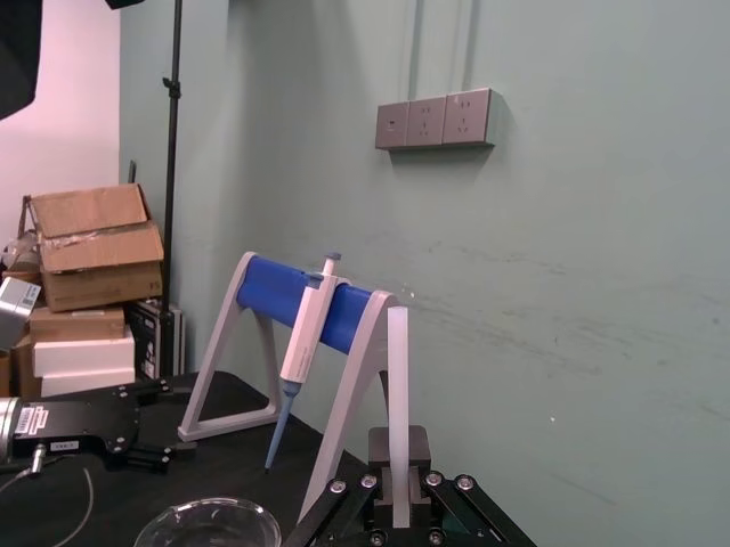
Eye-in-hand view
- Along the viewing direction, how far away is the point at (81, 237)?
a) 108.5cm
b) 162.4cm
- b
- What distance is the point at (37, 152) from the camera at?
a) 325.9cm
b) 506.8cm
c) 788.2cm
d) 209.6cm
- d
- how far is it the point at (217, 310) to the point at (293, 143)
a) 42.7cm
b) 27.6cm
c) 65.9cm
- c
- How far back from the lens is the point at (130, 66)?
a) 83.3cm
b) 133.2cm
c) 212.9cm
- c
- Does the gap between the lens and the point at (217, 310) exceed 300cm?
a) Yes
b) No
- b
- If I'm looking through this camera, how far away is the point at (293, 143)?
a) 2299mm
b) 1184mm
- b
